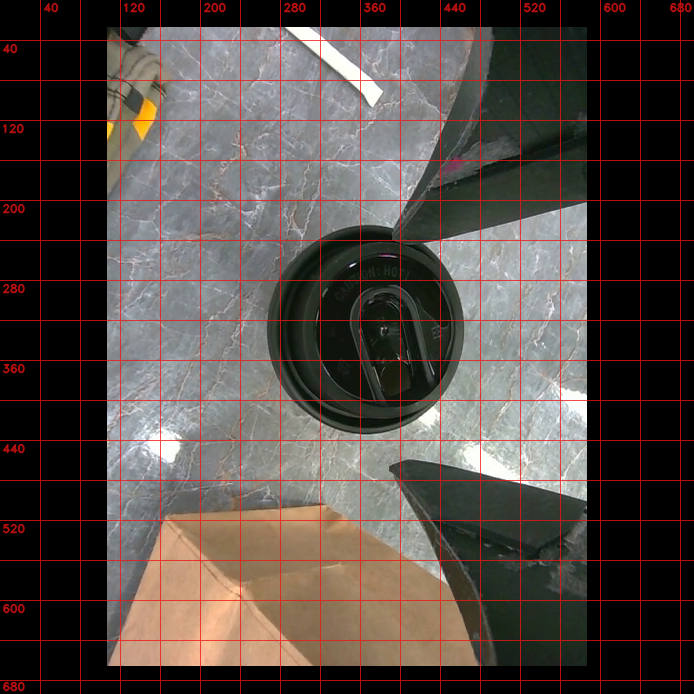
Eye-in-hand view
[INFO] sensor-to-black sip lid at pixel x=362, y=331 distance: 155 mm.
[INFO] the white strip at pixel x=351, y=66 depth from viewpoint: 251 mm.
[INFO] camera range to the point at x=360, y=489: 270 mm.
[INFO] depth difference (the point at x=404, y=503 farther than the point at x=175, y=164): 62 mm.
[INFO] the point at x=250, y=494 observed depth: 244 mm.
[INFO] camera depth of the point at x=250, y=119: 233 mm.
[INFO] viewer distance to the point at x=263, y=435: 245 mm.
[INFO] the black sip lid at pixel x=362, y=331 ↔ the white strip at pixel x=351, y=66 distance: 201 mm.
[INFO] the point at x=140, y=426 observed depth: 220 mm.
